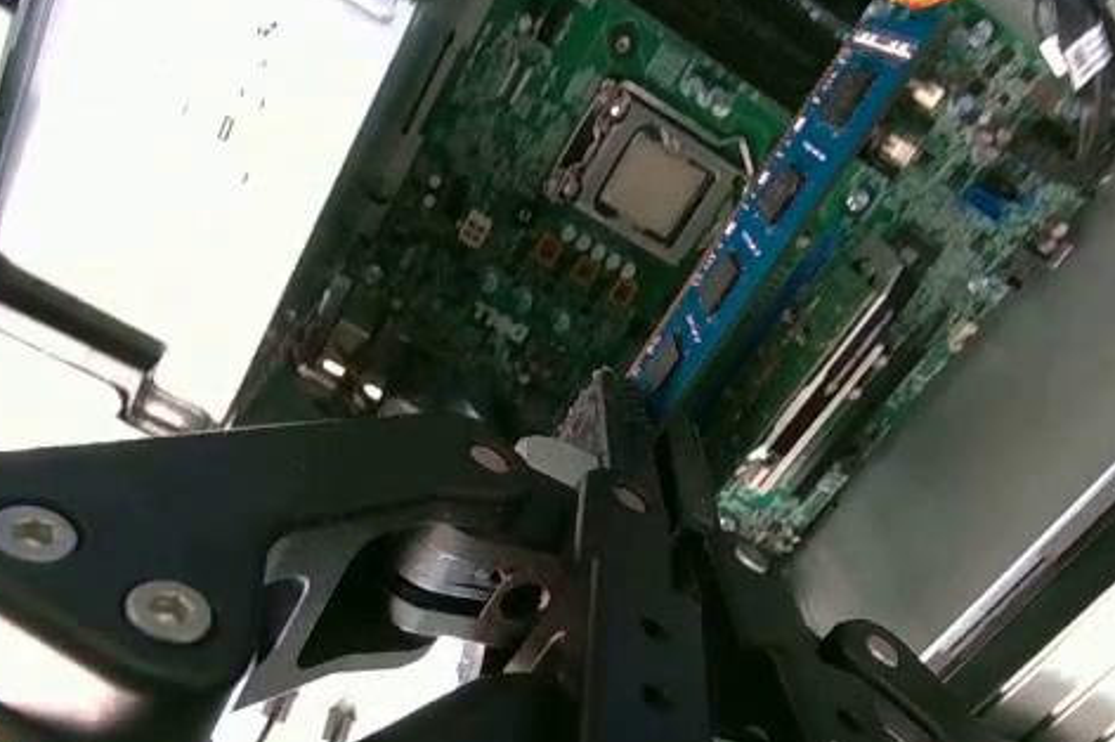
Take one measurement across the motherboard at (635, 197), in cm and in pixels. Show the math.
Real span ≈ 25.3 cm
Opposite edges: (420, 125), (989, 316)
Span in the image = √((989 − 420)² + (316 − 125)²) = 600 px
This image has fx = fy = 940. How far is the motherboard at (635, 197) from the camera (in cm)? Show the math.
Distance = focal length × real span / span in the image = 940 × 25.3 / 600 = 39.6 cm
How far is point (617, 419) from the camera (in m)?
0.151
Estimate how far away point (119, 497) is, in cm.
8.2
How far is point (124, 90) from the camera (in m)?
0.233
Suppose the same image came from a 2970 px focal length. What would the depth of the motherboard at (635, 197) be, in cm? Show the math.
Distance = focal length × real span / span in the image = 2970 × 25.3 / 600 = 125.2 cm
